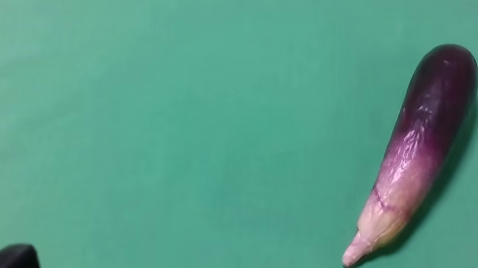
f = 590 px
How wide does the hand have to open to take the purple eggplant? Answer in metres. Just the number. -> 0.034
